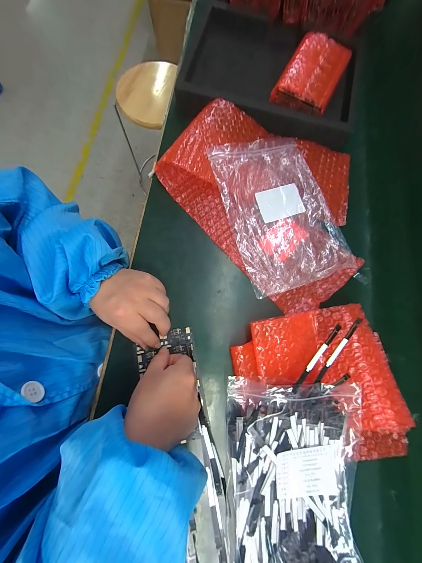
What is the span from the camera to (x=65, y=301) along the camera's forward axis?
22.4 cm

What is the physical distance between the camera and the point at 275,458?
0.755ft

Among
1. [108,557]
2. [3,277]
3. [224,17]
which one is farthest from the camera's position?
[224,17]

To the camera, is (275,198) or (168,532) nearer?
(168,532)

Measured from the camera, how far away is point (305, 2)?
0.37m

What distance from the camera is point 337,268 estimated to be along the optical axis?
0.30m

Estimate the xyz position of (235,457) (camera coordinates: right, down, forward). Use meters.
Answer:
(0.028, 0.203, 0.236)

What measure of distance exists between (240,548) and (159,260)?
34.6 cm

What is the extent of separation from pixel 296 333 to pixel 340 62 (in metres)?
0.46

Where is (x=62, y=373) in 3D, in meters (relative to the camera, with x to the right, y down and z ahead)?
(-0.158, 0.098, 0.219)

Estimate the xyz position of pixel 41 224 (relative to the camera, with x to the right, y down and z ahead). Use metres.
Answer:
(-0.186, -0.062, 0.224)

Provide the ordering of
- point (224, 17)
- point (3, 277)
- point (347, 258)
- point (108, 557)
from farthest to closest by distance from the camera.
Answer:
point (224, 17)
point (347, 258)
point (3, 277)
point (108, 557)

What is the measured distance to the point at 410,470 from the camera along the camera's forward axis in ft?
0.80

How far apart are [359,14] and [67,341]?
73.2cm

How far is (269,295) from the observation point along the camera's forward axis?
290mm

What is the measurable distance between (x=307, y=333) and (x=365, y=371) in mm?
74

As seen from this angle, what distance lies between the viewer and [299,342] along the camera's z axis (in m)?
0.26

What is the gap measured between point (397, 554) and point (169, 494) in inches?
11.83

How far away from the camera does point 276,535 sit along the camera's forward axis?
0.22 m

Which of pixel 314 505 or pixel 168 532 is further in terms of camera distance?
pixel 314 505

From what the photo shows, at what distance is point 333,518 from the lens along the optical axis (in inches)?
9.03

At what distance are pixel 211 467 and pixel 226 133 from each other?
0.46m
